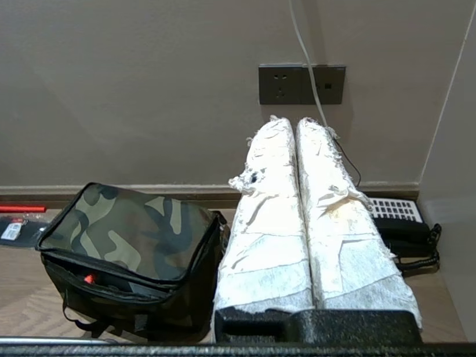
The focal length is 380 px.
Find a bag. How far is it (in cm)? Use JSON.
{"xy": [129, 231], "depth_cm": 73.4}
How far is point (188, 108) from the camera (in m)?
0.833
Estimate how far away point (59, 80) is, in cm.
79.3
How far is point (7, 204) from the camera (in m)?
1.014
